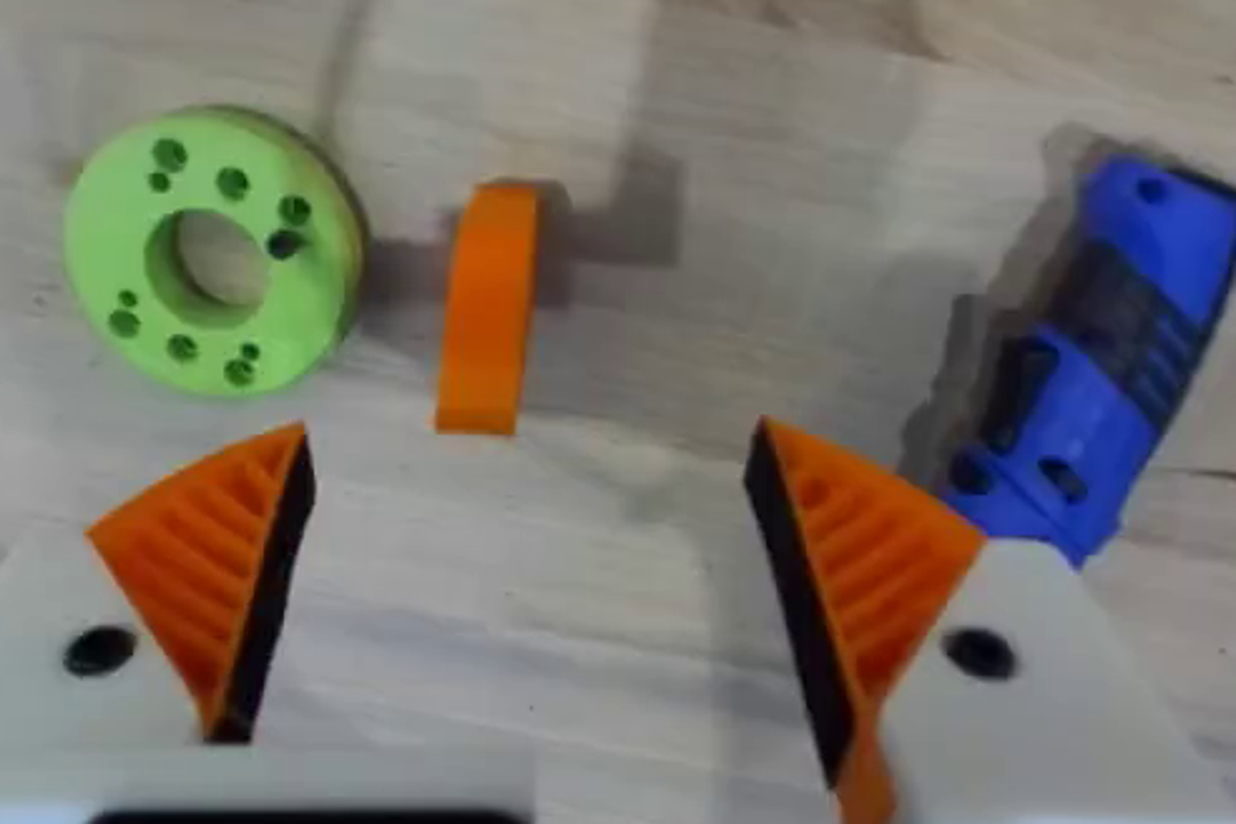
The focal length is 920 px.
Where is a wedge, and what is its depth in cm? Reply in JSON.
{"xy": [493, 300], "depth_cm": 23.0}
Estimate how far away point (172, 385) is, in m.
0.32
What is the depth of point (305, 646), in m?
0.37
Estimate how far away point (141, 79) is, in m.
0.28
